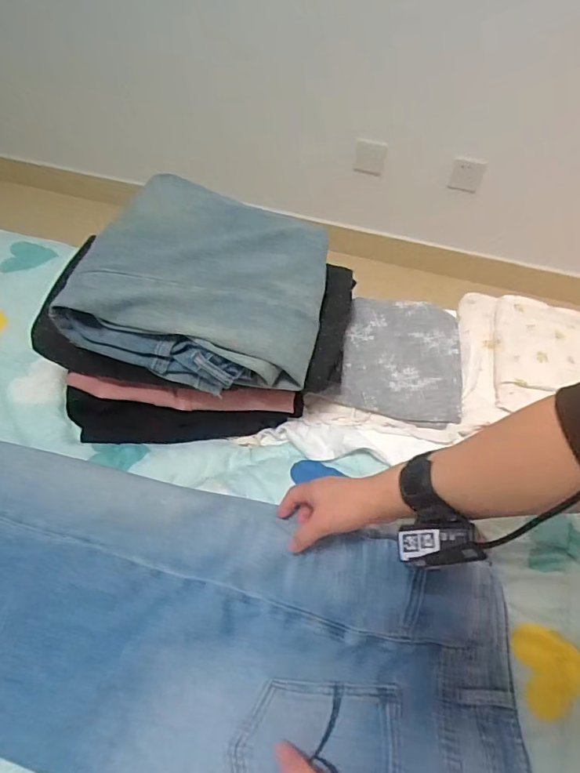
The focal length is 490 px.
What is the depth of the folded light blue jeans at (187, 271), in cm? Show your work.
Opposite edges: (72, 270), (312, 356)
Physical size ≈ 31.7 cm
Apparent size = √((312 - 72)² + (356 - 270)²) = 255 px
Distance = focal length × physical size / apparent size = 490 × 31.7 / 255 = 60.9 cm
